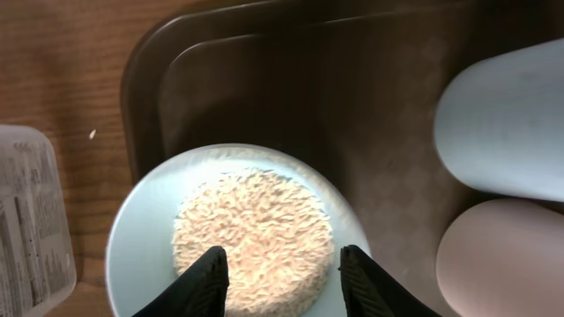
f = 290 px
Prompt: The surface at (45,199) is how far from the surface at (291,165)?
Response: Roughly 5.9 in in a straight line.

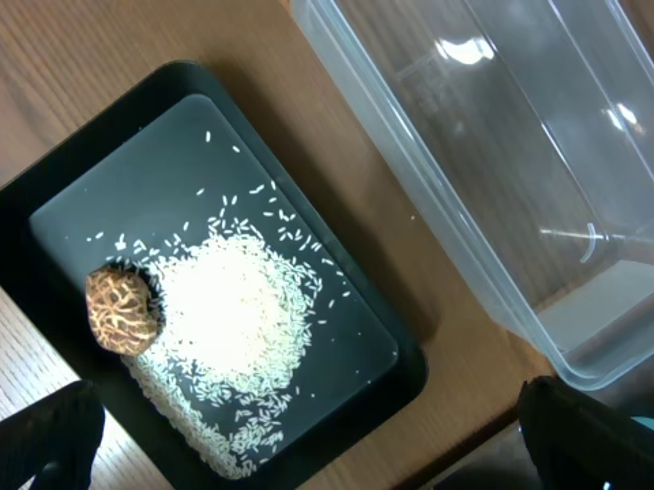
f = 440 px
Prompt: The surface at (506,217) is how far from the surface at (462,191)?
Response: Roughly 1.6 in in a straight line.

